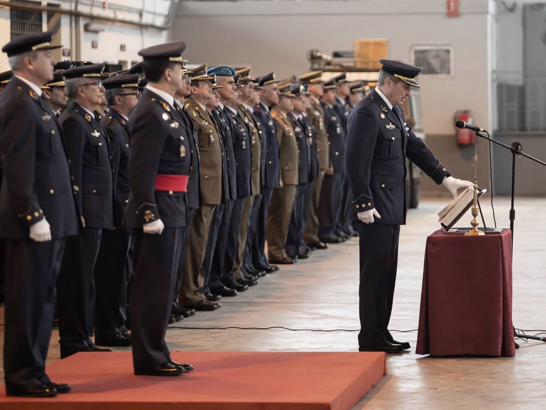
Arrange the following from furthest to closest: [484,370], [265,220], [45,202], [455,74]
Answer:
[455,74]
[265,220]
[484,370]
[45,202]

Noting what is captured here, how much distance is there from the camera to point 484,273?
10053 millimetres

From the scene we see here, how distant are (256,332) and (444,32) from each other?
21.9 metres

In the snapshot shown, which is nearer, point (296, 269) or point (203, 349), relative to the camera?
point (203, 349)

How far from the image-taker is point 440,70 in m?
33.6

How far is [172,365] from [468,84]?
82.2 feet

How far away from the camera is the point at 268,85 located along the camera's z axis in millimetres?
17535

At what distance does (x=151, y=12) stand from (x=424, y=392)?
21.5 m

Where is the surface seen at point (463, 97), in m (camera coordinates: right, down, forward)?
(3.36, -1.89, 33.54)

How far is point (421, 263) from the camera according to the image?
59.6ft

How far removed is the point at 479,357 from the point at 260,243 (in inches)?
274

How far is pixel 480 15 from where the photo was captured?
1308 inches

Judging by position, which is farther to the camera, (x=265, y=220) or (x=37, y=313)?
(x=265, y=220)

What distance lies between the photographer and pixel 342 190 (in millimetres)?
22203

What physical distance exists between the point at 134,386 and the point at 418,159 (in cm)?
326

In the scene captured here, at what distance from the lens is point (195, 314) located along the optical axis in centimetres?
1331

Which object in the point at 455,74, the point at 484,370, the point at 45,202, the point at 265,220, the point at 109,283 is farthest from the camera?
the point at 455,74

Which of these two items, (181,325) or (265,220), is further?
(265,220)

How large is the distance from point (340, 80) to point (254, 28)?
12.2 m

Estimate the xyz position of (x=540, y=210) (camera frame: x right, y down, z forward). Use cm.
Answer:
(403, 8, 2865)

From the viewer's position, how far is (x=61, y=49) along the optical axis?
22.8 m

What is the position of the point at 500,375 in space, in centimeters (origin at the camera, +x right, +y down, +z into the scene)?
(114, 85, 954)

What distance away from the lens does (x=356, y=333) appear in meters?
11.9
